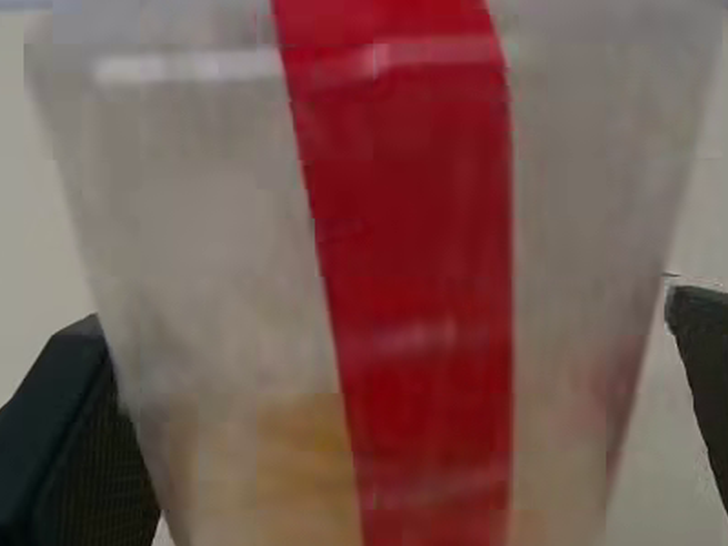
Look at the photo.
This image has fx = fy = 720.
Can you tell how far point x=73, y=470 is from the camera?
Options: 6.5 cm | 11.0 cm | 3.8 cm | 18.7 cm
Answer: 6.5 cm
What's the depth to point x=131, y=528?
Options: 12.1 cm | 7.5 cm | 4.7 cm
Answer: 7.5 cm
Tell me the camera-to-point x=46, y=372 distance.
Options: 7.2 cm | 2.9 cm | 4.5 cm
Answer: 7.2 cm
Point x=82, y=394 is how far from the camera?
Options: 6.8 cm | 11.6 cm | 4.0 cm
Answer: 6.8 cm
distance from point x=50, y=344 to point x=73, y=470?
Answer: 1.6 cm
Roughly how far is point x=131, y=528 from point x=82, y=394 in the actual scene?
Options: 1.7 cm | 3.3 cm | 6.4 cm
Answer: 1.7 cm
